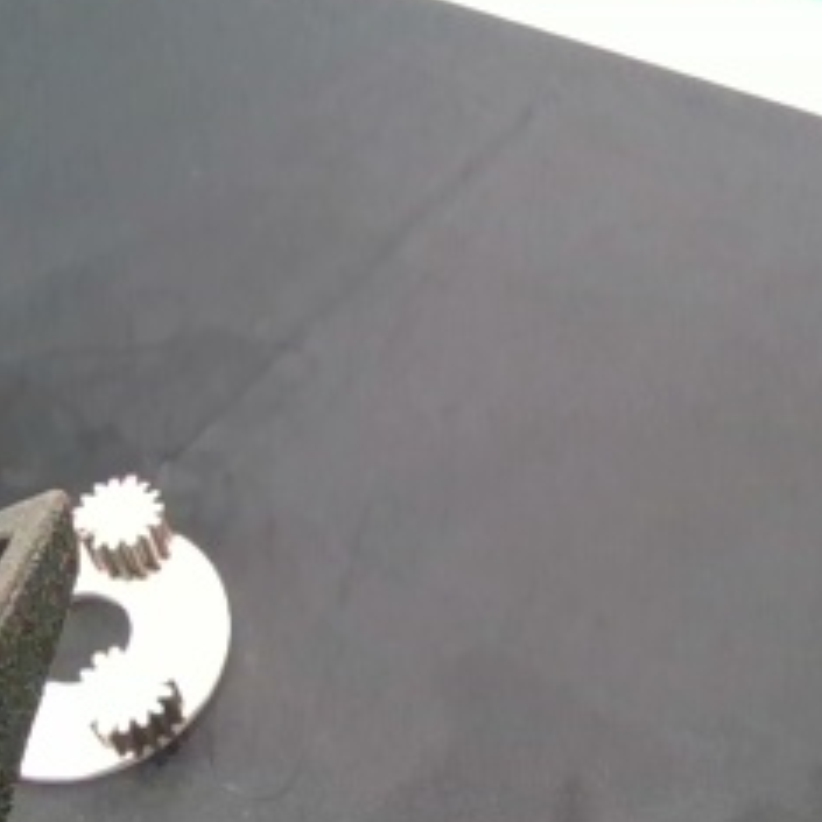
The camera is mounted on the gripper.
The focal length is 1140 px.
Width-wise, the smaller gear at (x=134, y=701) comes in at 4.5 cm.
